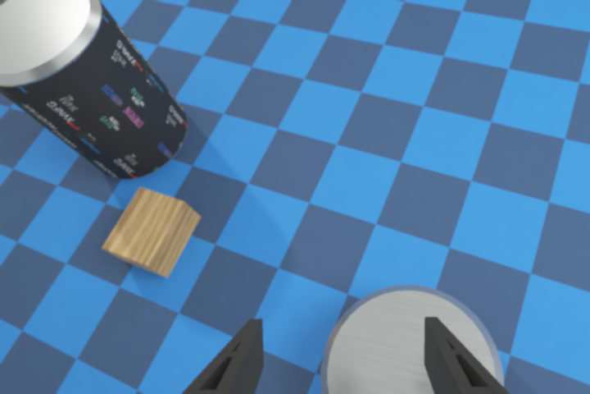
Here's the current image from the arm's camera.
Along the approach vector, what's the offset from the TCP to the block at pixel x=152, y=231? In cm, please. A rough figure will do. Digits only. 13
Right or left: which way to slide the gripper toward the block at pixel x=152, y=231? left
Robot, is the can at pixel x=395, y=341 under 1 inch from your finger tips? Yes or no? No.
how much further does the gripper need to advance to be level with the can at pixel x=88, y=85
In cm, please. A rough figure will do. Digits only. 11
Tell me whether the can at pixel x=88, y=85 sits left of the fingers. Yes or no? Yes.
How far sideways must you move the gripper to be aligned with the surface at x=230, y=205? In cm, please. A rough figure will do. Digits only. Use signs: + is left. 8
